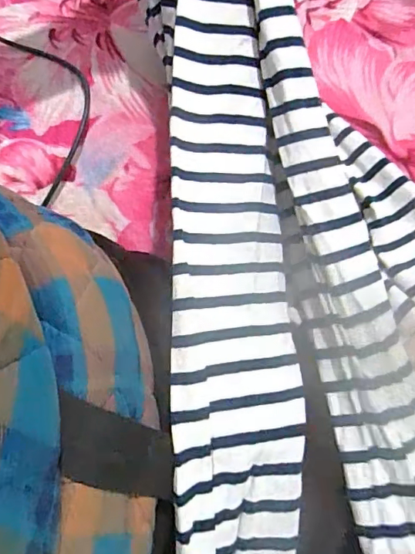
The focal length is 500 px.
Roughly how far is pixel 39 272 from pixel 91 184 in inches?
8.23

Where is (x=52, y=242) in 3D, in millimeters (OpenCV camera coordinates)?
(-92, -22, 300)

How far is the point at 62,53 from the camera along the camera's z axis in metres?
0.492

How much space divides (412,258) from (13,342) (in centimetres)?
31.1

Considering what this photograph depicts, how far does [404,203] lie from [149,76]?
0.270m

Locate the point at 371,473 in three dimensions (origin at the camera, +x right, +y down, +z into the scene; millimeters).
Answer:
(103, 120, 341)

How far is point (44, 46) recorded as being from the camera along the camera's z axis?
1.621 feet

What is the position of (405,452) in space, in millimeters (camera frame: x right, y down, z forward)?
(125, 107, 337)

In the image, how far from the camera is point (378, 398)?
34.3cm

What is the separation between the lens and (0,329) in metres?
0.207

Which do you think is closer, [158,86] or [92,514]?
[92,514]

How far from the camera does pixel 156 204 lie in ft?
1.510

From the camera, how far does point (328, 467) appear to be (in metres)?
0.348

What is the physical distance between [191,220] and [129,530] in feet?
0.584

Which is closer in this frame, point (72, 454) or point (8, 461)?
point (8, 461)

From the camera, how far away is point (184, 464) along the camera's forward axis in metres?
0.312

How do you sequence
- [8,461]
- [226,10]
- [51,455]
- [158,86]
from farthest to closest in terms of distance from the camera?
[158,86] > [226,10] > [51,455] > [8,461]

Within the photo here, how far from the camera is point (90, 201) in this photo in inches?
18.32

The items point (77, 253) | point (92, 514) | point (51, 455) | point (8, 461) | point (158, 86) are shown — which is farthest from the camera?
point (158, 86)

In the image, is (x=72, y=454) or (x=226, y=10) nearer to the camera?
(x=72, y=454)

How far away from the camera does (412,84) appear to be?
45.9 centimetres

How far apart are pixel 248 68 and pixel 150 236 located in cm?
17.9

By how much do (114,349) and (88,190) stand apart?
232 mm
